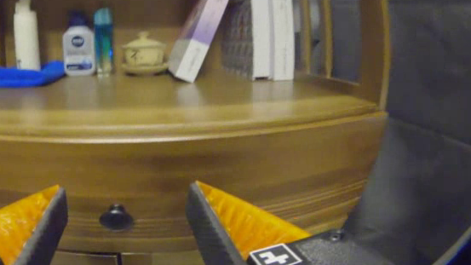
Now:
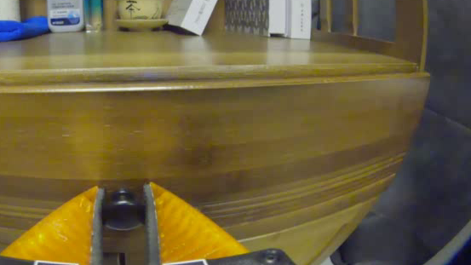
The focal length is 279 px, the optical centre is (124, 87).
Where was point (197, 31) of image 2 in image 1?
[190, 80]
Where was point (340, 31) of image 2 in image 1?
[316, 72]
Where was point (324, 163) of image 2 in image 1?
[276, 191]
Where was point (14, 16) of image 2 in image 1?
[35, 62]
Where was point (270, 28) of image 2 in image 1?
[255, 73]
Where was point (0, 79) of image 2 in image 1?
[37, 131]
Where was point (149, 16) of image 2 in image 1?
[151, 63]
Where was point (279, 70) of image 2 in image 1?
[231, 124]
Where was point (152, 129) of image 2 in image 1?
[135, 167]
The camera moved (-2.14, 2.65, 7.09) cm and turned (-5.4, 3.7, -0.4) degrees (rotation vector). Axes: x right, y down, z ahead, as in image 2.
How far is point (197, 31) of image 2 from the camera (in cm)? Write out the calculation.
In image 1: (190, 80)
Lens distortion: too large to triangulate
Estimated depth: about 33.9 cm
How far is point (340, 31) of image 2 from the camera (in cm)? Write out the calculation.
In image 1: (316, 72)
Lens distortion: too large to triangulate
Estimated depth: about 26.5 cm
